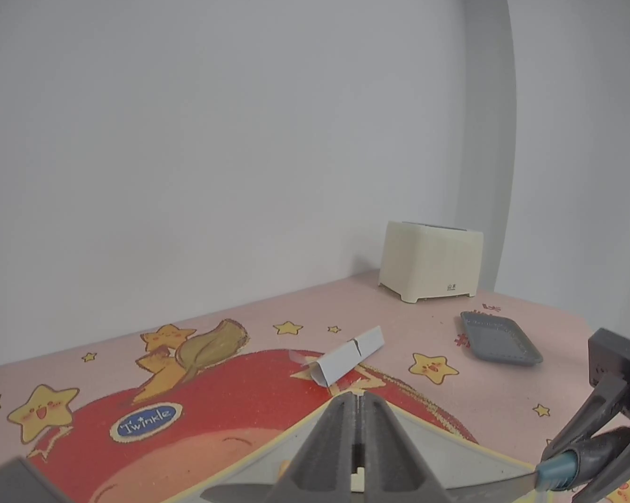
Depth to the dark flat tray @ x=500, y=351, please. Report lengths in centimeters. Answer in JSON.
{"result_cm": 26.9}

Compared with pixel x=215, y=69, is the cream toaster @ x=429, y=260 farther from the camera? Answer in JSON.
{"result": true}

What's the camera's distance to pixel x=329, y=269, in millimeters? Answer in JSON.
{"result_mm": 574}

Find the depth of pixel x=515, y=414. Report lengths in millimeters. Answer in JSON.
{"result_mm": 160}

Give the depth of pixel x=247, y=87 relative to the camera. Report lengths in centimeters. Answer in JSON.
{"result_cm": 35.9}

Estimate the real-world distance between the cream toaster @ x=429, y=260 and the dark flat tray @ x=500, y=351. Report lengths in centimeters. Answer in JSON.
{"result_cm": 22.8}

